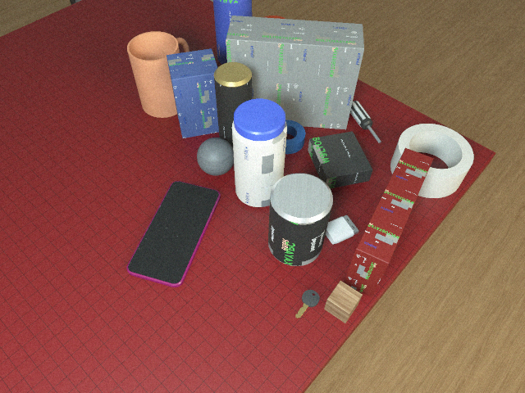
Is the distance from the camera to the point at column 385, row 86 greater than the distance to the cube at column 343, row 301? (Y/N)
Y

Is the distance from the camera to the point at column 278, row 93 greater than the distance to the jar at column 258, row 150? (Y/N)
Y

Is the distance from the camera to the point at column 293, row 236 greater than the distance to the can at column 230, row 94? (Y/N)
N

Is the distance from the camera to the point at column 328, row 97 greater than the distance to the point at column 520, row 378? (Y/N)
N

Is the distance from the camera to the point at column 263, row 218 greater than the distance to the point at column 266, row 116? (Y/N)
Y

